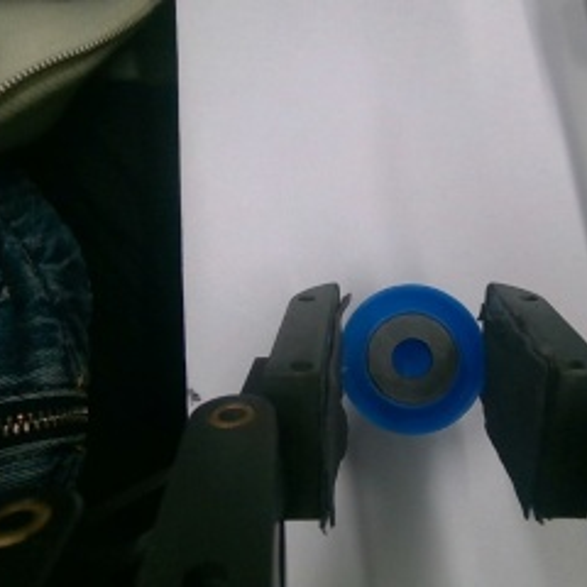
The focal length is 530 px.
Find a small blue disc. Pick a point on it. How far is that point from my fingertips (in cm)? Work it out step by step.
Where the fingertips would meet: pixel (408, 324), depth ≈ 11.2 cm
Small blue disc: pixel (412, 341), depth ≈ 9.0 cm
Ahead = object depth − fingertip depth = 9.0 − 11.2 = -2.2 cm
Right of the fingertips ≈ -0.1 cm
Down from the fingertips ≈ 0.2 cm
Distance = √(ahead² + right² + down²) = √((-2.2)² + (-0.1)² + 0.2²) = 2.2 cm
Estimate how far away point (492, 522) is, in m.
0.12
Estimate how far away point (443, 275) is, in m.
0.13
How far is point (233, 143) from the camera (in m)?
0.14
